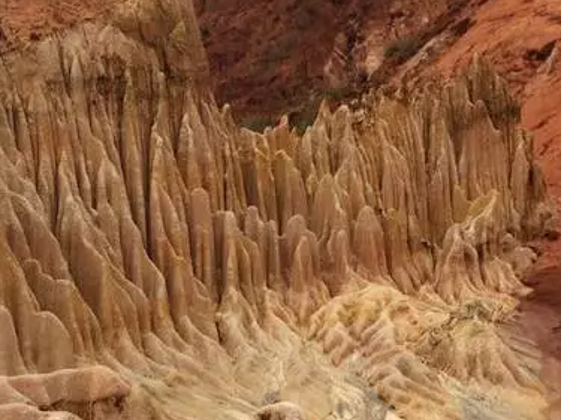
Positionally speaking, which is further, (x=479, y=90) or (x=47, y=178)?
(x=479, y=90)

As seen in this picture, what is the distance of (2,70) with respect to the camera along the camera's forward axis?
11637 millimetres

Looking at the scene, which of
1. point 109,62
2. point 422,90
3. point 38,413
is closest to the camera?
point 38,413

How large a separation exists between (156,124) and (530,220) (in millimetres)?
9158

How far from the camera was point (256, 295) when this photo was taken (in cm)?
1267

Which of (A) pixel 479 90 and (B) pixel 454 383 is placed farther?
(A) pixel 479 90

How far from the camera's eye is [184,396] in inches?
378

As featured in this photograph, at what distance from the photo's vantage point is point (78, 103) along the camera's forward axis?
12.2 meters

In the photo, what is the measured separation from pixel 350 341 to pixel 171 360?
2755 millimetres

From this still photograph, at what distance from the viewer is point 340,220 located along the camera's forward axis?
46.5 ft

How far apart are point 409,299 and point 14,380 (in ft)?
27.5

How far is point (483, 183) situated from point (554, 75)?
11.7 m

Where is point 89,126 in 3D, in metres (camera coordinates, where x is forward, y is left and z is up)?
(12.17, 2.79, 1.22)

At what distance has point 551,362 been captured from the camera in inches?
483

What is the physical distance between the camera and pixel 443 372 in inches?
444

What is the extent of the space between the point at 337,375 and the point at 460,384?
5.26ft

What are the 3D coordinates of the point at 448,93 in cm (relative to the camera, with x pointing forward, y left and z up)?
(1823, -357, 249)

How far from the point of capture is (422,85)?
64.1ft

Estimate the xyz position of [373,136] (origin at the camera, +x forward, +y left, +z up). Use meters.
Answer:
(16.76, -1.83, 1.44)

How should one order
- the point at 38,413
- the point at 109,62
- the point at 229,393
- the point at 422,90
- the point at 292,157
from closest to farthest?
the point at 38,413 < the point at 229,393 < the point at 109,62 < the point at 292,157 < the point at 422,90

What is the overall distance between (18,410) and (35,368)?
368cm

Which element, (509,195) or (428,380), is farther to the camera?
(509,195)

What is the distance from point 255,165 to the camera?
1441 cm
